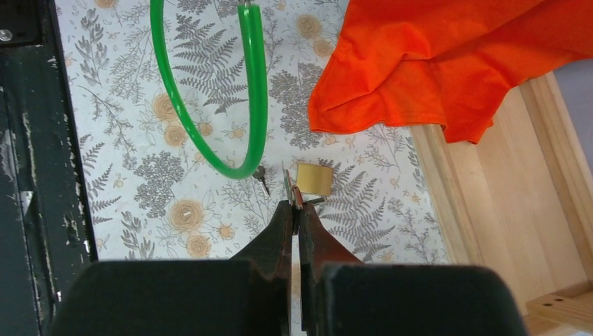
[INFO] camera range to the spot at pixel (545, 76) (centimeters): 46.2
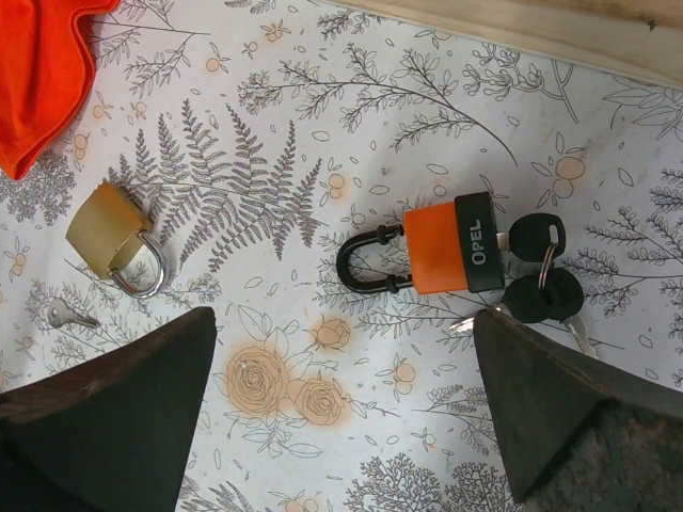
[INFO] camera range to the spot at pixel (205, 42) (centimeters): 27.6
